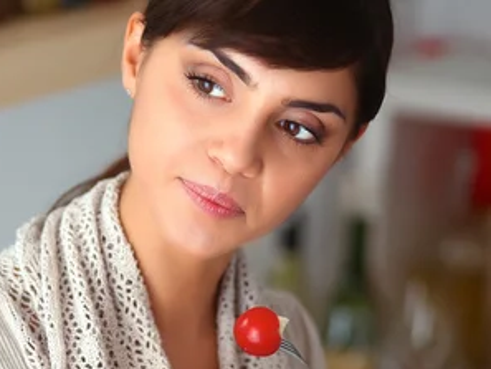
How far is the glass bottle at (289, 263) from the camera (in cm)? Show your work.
Opposite edges: (299, 211), (301, 300)
Actual span ≈ 10.8 cm
Span in the image = √((301 − 299)² + (300 − 211)²) = 89 px
Focal length ≈ 2170 px
Depth = focal length × actual span ÷ span in the image = 2170 × 10.8 ÷ 89 = 263.3 cm
